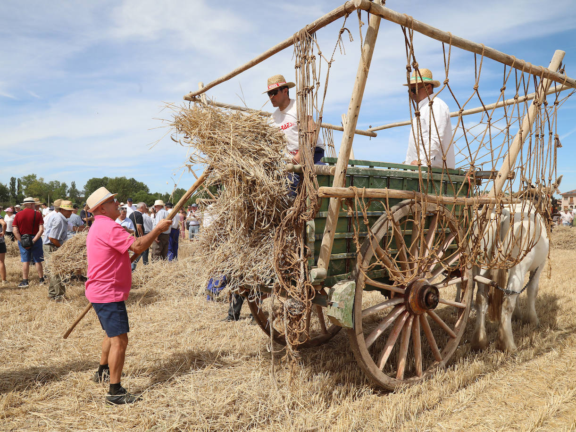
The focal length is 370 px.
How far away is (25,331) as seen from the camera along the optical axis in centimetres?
448

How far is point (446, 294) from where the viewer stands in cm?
626

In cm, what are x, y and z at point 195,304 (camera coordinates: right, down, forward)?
(-141, 135, 562)

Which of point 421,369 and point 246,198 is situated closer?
point 246,198

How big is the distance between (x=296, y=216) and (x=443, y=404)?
192 centimetres

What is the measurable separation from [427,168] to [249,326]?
288 centimetres

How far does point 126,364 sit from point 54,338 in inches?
54.3

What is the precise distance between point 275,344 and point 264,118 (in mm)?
2364

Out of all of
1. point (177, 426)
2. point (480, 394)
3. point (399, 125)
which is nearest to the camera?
point (177, 426)

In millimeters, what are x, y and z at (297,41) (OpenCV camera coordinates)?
(72, -1292, 2770)

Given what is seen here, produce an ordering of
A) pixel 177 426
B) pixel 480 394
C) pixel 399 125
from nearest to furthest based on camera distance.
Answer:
pixel 177 426 → pixel 480 394 → pixel 399 125

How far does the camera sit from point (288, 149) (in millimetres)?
3027

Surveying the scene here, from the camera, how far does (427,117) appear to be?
369 cm

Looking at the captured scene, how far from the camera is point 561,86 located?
414cm

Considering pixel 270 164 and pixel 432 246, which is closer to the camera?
pixel 270 164

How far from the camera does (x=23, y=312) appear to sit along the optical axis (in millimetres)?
5274

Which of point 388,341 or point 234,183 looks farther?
point 388,341

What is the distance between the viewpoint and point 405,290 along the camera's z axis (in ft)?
10.7

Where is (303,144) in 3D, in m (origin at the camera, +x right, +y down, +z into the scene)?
(0.11, -0.51, 2.69)

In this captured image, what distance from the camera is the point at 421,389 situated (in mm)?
3115

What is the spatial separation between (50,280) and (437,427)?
592cm

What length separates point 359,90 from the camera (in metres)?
2.54

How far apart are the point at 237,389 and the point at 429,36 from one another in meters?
3.10
